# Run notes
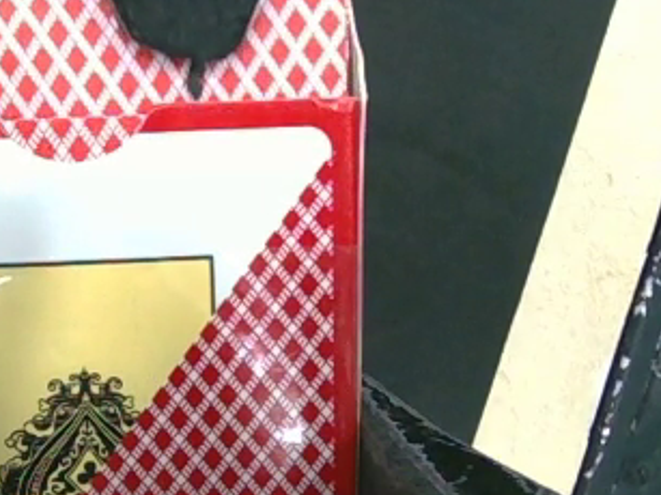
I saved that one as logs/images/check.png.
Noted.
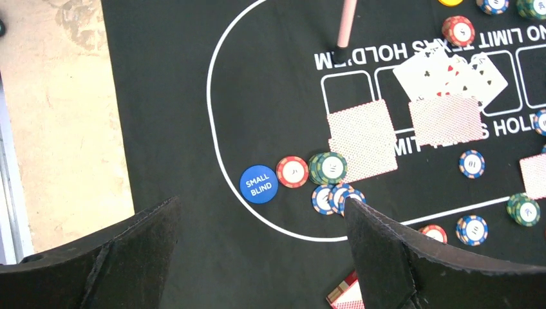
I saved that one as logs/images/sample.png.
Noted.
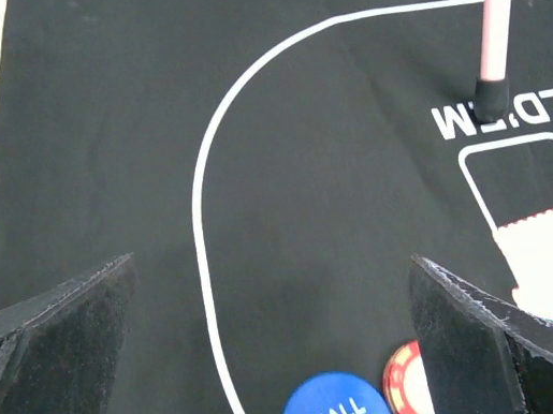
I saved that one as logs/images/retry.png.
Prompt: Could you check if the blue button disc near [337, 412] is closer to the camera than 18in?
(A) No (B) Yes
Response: (B) Yes

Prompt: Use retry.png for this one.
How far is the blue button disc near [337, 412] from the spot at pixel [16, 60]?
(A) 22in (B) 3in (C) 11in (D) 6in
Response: (C) 11in

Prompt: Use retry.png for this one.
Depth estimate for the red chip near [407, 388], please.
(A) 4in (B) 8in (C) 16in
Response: (B) 8in

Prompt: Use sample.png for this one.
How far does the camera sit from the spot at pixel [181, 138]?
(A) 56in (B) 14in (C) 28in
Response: (B) 14in

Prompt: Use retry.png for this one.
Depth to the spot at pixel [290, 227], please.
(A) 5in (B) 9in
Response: (B) 9in

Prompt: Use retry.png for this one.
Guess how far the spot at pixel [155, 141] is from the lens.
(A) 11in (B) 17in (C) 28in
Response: (A) 11in

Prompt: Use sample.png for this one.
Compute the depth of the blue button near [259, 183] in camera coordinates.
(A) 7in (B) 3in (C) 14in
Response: (C) 14in

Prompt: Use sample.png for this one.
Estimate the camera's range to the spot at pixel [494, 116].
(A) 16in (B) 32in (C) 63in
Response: (A) 16in

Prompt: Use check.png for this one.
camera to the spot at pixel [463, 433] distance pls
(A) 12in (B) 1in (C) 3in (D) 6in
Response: (A) 12in

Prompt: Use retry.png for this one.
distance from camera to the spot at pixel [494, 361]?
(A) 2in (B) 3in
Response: (B) 3in

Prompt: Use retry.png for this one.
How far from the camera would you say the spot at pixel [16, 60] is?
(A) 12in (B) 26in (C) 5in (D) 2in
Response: (A) 12in

